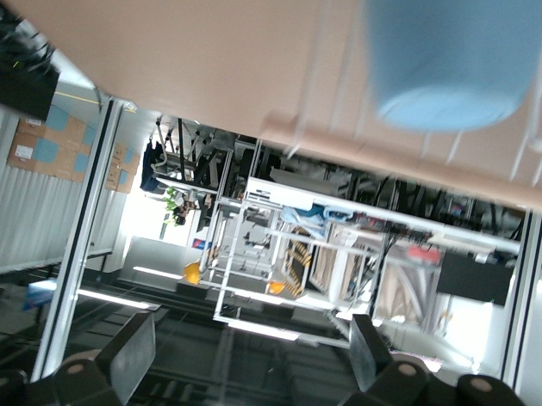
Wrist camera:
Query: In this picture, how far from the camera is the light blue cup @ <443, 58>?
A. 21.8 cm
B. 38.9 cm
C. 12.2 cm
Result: C
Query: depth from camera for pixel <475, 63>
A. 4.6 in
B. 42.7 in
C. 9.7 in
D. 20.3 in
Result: A
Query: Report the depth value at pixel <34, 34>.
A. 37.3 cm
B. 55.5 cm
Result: B
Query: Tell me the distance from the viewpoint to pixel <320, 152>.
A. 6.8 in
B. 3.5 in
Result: A
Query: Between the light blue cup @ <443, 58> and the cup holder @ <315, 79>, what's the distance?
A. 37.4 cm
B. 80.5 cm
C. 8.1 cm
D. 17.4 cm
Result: A
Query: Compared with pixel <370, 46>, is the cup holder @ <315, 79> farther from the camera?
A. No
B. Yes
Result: B
